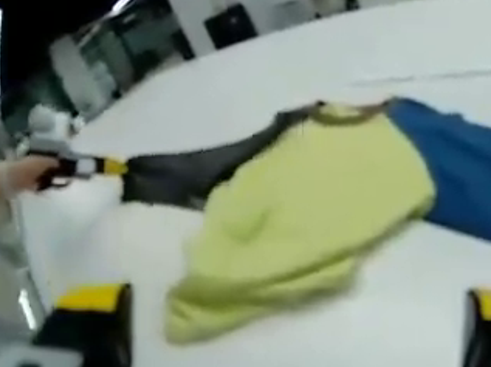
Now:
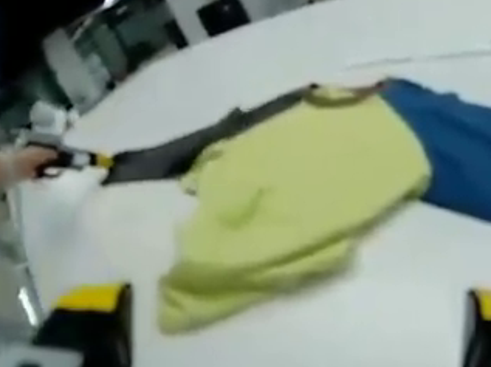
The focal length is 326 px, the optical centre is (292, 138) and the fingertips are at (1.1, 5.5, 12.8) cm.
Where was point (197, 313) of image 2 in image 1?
[204, 325]
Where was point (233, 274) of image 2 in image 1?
[239, 289]
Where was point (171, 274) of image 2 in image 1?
[179, 287]
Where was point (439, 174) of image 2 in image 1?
[442, 193]
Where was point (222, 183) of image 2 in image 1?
[231, 198]
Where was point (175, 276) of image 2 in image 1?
[184, 288]
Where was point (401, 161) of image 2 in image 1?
[406, 181]
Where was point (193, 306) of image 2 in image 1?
[201, 318]
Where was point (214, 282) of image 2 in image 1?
[221, 296]
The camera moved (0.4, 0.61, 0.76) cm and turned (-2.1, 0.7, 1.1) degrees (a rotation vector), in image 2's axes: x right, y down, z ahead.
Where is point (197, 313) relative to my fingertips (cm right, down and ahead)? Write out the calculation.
Match in image 1: (204, 325)
Lens distortion: too large to triangulate
Depth: about 23.0 cm
Right of the camera: about -7.7 cm
Down from the camera: about 14.3 cm
From the fingertips = (right, down, depth) - fingertips = (-7.7, 14.3, 23.0) - (1.1, 5.5, 12.8) = (-8.8, 8.8, 10.2) cm
Between the fingers? no
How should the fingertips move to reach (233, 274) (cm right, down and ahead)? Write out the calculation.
Match in image 1: (239, 289)
Lens distortion: too large to triangulate
Depth: about 23.0 cm
Right of the camera: about -4.5 cm
Down from the camera: about 10.4 cm
From the fingertips = (right, down, depth) - fingertips = (-4.5, 10.4, 23.0) - (1.1, 5.5, 12.8) = (-5.6, 4.9, 10.2) cm
Between the fingers? no
